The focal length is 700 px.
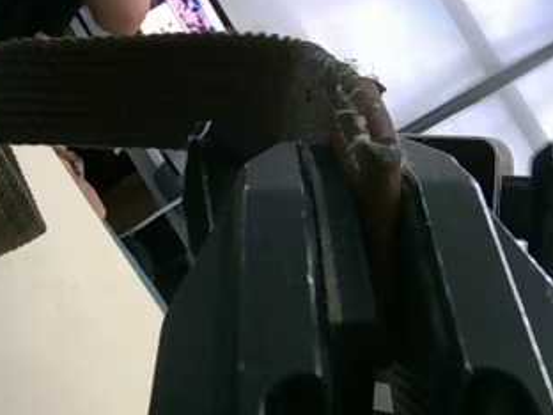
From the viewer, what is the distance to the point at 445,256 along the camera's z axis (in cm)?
6.5

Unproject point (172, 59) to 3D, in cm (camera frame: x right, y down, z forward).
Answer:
(-1.9, -2.7, 12.5)

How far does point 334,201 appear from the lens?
0.238ft

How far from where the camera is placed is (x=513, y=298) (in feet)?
0.21

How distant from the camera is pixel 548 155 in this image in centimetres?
18.1

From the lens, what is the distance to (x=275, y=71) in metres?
0.12

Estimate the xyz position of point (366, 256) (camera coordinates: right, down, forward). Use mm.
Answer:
(9, 5, 71)

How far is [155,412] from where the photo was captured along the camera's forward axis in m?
0.06

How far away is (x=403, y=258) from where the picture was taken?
0.226 feet

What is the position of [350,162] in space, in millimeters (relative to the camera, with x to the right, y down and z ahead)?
(8, -5, 76)

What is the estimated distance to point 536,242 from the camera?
176mm

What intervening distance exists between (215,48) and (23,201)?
0.637ft

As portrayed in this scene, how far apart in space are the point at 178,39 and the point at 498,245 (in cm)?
7.7

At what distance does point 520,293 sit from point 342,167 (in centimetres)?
2.3

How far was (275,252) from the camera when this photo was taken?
6.4 cm
